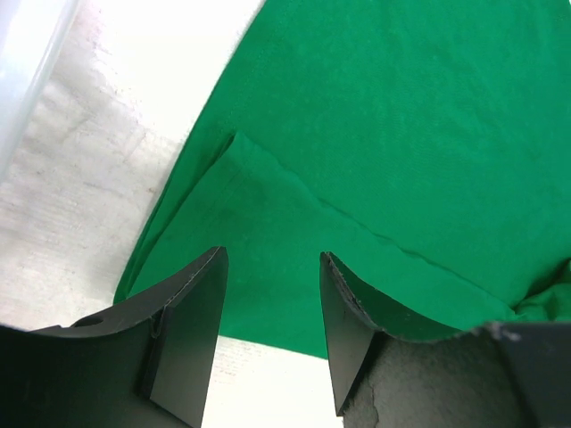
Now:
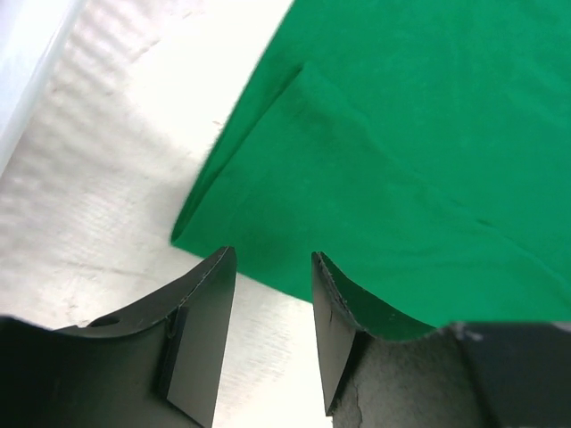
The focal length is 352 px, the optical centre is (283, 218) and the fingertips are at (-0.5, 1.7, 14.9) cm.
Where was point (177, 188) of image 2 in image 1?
[117, 254]
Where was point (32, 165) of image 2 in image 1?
out of view
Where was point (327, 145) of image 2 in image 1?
[262, 203]
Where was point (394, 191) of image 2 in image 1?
[328, 236]
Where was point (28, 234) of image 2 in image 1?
out of view
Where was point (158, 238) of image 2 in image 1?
[100, 302]
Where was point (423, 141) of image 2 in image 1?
[353, 187]
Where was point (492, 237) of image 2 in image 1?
[419, 265]
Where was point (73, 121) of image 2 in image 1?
[3, 202]
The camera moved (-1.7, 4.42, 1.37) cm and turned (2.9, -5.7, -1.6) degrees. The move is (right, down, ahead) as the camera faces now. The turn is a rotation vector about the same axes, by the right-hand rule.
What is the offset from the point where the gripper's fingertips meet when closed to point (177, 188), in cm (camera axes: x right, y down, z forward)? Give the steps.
Same point in image 1: (117, 254)
Lens distortion: small
Corrected for the turn = (117, 254) rotated by (-2.9, 5.7, 1.6) degrees = (156, 266)
Shift in y = 266 - 188 = 78 px
Pixels from centre = 266 - 218 = 48 px
Depth = (focal length × move down - pixels from centre × move ahead) / shift = (352 × 4.42 - 48 × 1.37) / 78 = (1555.84 - 65.76) / 78 = 1490.08 / 78 = 19.1 cm
Right of the camera = (x - centre x) × depth / focal length = (177 - 283) × 19.1 / 352 = -5.8 cm
Down from the camera = (y - centre y) × depth / focal length = (188 - 218) × 19.1 / 352 = -1.6 cm
From the fingertips = (right, down, depth) - fingertips = (-5.8, -1.6, 19.1) - (-0.5, 1.7, 14.9) = (-5.3, -3.3, 4.2) cm
Is that point where the fingertips would close? no
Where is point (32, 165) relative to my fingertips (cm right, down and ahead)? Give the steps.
Same point in image 1: out of view, so can't triangulate
Depth by eye ≈ 16.6 cm
Right of the camera ≈ -12.0 cm
Down from the camera ≈ -2.5 cm
From the fingertips = (right, down, depth) - fingertips = (-12.0, -2.5, 16.6) - (-0.5, 1.7, 14.9) = (-11.5, -4.2, 1.7) cm
Is that point where the fingertips would close? no
